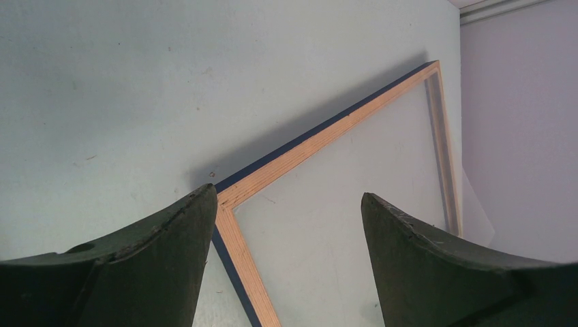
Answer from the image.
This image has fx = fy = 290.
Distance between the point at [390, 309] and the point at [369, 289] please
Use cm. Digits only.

28.1

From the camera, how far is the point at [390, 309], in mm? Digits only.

107

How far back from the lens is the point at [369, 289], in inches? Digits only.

14.3

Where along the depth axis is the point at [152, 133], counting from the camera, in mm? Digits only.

175

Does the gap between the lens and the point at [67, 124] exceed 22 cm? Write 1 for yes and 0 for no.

0

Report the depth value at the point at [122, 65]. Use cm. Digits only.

16.2

